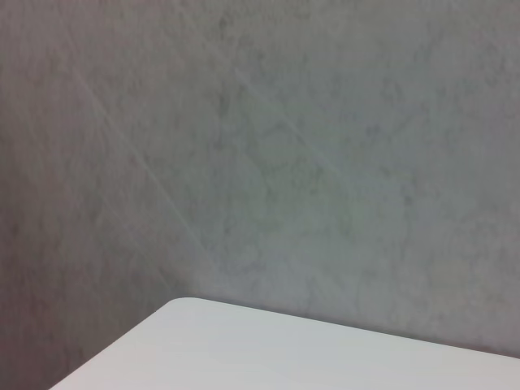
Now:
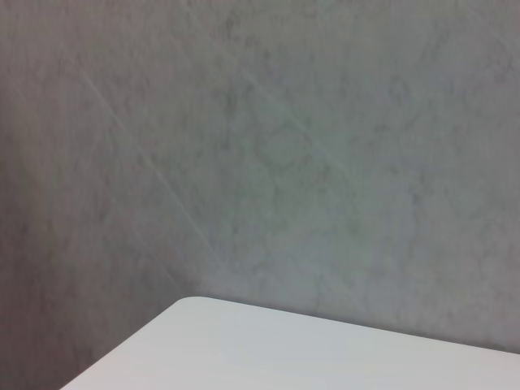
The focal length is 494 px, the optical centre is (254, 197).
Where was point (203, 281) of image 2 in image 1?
[195, 282]
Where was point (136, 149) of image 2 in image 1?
[128, 149]
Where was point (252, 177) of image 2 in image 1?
[244, 178]
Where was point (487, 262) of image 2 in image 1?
[478, 265]
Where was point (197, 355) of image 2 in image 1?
[187, 356]
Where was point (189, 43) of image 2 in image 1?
[182, 43]
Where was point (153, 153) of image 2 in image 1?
[145, 153]
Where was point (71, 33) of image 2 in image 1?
[64, 32]
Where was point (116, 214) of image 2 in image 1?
[108, 214]
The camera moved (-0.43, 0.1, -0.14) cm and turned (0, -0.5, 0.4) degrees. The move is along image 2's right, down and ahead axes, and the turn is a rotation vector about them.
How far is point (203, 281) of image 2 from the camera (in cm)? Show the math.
In image 1: (195, 282)
Lens distortion: small
Without the rotation = (195, 282) rotated by (0, 0.5, -0.4) degrees = (200, 282)
Disparity in x = 200 − 203 = -3 px, too small to triangulate
Estimated depth ≈ 62.4 cm
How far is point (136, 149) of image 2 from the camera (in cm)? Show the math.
In image 1: (128, 149)
Lens distortion: small
Without the rotation = (128, 149) rotated by (0, 0.5, -0.4) degrees = (132, 150)
Disparity in x = 132 − 136 = -4 px, too small to triangulate
Estimated depth ≈ 62.8 cm
